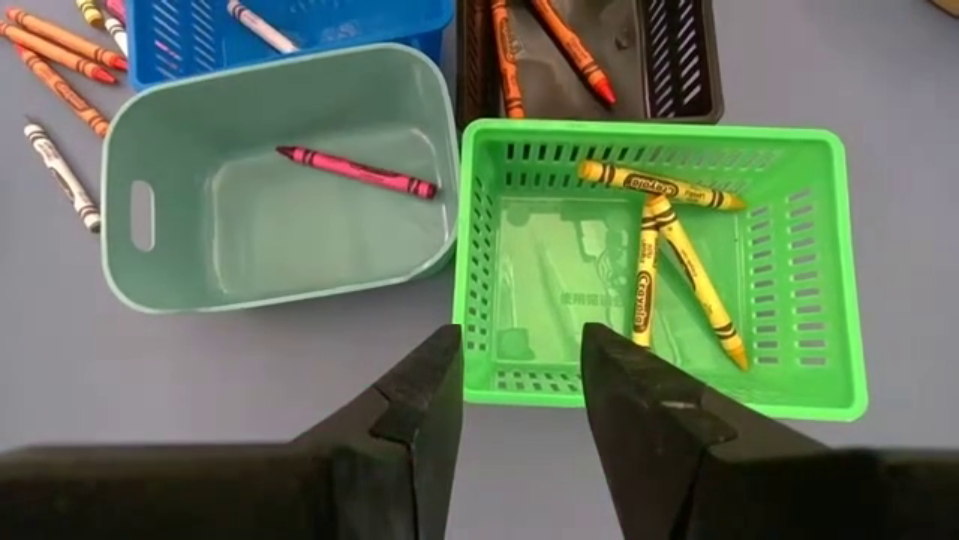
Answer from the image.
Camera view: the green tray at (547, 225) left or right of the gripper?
Right.
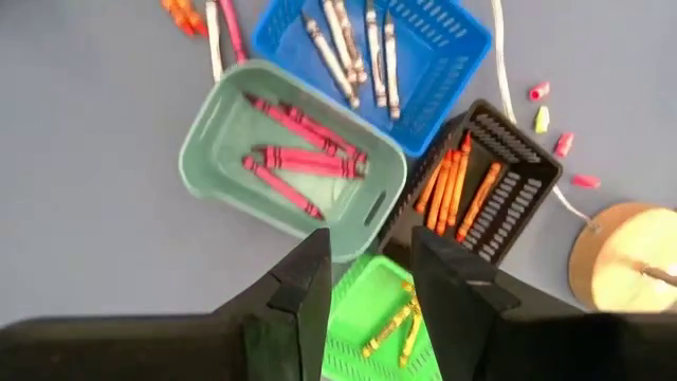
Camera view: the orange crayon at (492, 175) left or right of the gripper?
Right.
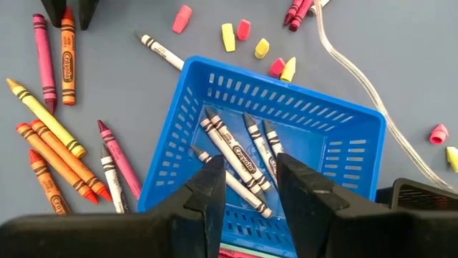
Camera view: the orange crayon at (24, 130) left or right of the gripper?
Left.
